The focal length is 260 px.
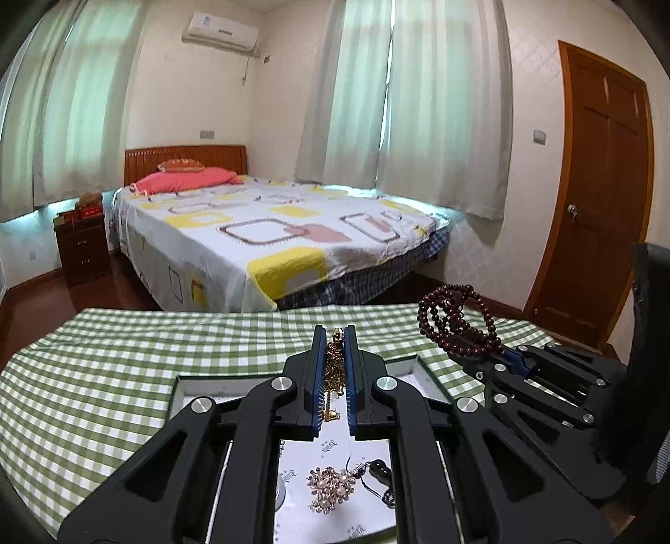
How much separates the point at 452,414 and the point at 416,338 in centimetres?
38.6

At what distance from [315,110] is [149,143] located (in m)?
1.51

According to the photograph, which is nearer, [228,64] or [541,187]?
[541,187]

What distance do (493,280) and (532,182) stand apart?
27.44 inches

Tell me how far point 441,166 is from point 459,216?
1.135ft

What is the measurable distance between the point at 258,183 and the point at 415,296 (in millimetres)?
1661

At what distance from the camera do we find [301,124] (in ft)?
6.68

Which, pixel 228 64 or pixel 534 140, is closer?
pixel 534 140

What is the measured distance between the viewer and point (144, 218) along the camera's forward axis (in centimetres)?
90.9

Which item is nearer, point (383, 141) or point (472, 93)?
point (472, 93)

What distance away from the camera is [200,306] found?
2.051 ft

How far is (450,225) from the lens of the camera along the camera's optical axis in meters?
1.55

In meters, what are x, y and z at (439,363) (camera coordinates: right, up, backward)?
(0.169, -0.150, -0.372)

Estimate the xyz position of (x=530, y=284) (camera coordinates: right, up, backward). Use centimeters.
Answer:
(127.0, -9.5, -131.9)

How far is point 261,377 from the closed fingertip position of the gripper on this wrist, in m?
0.20

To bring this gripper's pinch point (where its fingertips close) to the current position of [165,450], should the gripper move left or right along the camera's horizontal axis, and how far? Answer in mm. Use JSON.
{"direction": "left", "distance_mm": 45}

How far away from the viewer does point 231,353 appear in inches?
13.62

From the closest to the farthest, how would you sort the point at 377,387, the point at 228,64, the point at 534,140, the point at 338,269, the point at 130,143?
the point at 377,387, the point at 338,269, the point at 534,140, the point at 130,143, the point at 228,64

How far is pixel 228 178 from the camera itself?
1.95 m

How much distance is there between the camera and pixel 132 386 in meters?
0.25

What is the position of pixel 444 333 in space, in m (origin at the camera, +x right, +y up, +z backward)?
(0.072, -0.042, -0.155)

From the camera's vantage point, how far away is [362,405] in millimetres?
72

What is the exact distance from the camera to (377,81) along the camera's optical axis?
1456 mm

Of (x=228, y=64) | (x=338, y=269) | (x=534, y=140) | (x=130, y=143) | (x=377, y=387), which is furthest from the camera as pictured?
(x=228, y=64)

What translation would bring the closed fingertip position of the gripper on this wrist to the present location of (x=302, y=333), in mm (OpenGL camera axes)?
(-57, -77, -311)

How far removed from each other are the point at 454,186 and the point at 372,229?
80.1 centimetres

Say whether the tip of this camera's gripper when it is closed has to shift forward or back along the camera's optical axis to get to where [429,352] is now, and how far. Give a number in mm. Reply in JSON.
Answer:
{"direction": "forward", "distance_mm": 261}
